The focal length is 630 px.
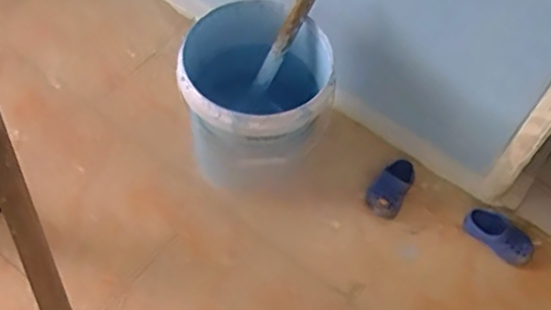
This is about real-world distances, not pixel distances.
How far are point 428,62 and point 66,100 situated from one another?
889 millimetres

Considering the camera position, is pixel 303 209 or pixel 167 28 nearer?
pixel 303 209

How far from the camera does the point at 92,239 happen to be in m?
1.39

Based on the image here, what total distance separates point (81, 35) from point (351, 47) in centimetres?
73.5

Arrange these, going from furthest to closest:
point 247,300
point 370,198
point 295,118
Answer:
1. point 370,198
2. point 247,300
3. point 295,118

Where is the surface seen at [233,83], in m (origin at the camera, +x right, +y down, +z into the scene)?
(-0.092, -0.157, 1.379)

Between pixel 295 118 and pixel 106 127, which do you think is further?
pixel 106 127

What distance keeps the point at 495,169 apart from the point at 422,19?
0.38 metres

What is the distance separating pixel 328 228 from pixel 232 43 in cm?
47.5

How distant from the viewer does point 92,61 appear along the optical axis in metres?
1.66

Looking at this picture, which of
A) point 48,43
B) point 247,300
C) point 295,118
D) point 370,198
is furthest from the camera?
point 48,43

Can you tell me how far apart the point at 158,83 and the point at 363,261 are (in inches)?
29.90

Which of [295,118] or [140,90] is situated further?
[140,90]

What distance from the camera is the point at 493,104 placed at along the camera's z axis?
4.430 feet

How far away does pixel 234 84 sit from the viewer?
1.38 metres

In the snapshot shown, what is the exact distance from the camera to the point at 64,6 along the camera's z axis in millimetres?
1750

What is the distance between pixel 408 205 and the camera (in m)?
1.51

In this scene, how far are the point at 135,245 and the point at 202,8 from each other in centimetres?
73.0

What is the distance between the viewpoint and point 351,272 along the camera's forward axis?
141.7 cm

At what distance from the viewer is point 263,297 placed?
1371 mm

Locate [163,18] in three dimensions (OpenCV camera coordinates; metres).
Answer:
(-0.320, -0.390, 1.790)

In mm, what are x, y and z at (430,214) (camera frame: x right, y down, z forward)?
(367, 140, 1504)

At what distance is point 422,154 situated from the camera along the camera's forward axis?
153.4 cm
